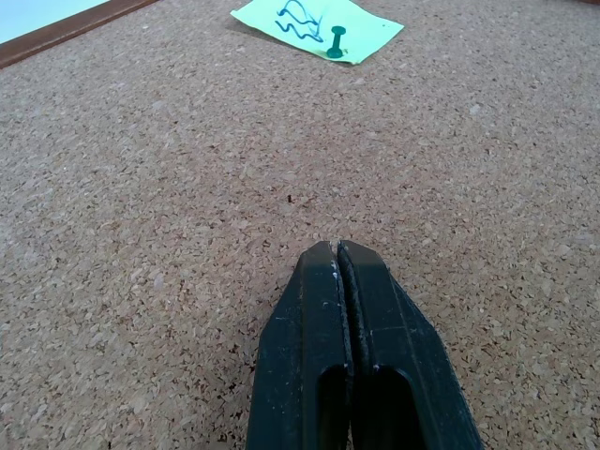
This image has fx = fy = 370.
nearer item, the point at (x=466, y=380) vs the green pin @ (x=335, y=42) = point at (x=466, y=380)
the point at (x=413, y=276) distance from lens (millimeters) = 106
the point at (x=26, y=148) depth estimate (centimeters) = 13.8
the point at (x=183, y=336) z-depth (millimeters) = 94
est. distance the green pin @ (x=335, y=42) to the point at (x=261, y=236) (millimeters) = 118
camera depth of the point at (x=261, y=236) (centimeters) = 11.3
